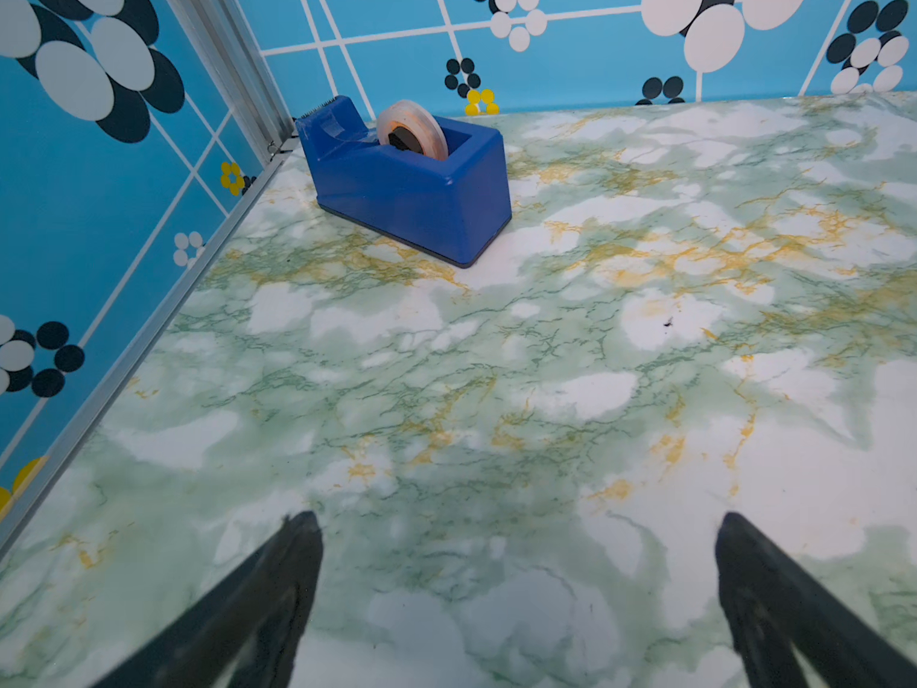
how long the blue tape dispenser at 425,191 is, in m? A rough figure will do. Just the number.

0.18

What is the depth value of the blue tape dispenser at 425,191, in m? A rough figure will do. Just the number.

0.26

